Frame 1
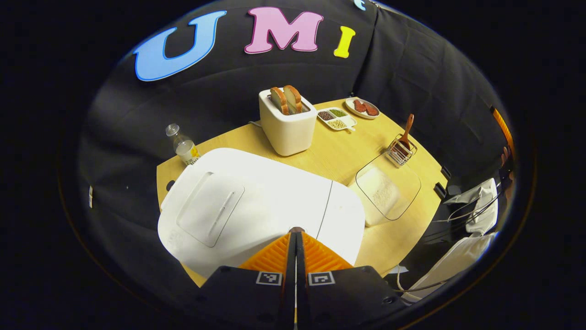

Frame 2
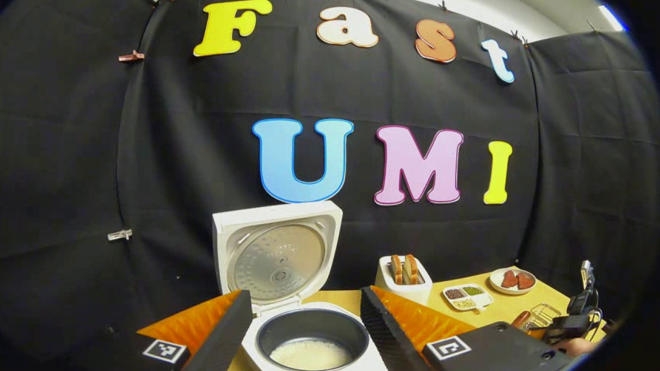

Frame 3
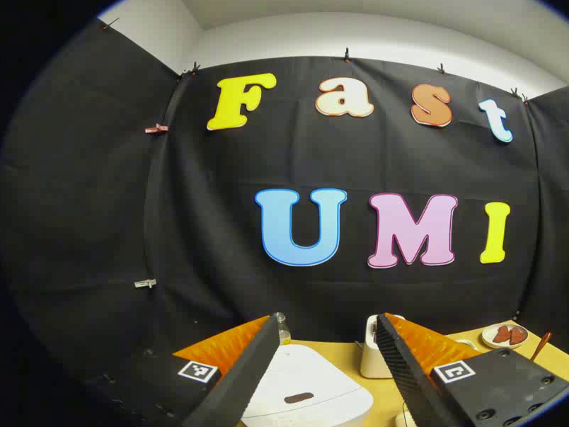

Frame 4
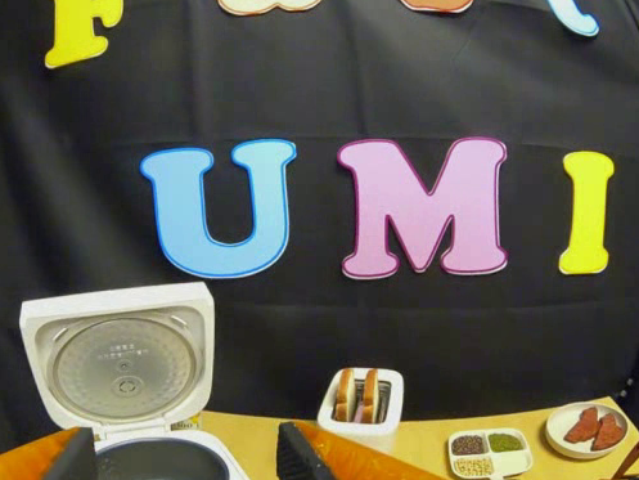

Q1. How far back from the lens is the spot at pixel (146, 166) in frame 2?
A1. Depth: 0.674 meters.

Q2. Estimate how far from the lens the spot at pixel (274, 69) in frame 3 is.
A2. The camera is 0.852 meters from the spot at pixel (274, 69) in frame 3.

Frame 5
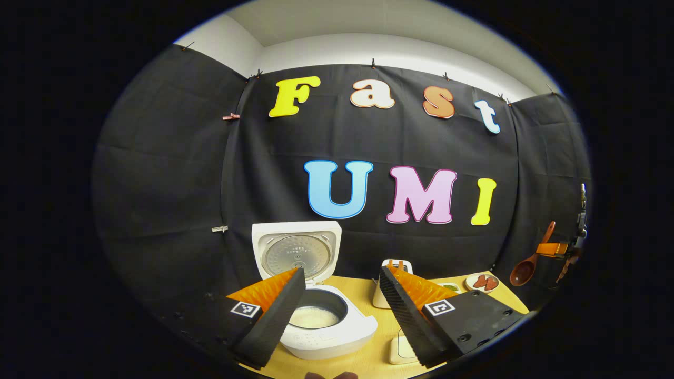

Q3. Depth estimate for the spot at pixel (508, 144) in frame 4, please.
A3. About 0.820 meters.

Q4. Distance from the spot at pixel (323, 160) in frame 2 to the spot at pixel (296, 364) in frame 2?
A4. They're about 0.649 meters apart.

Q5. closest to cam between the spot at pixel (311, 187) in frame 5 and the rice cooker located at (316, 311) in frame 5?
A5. It's the rice cooker located at (316, 311) in frame 5.

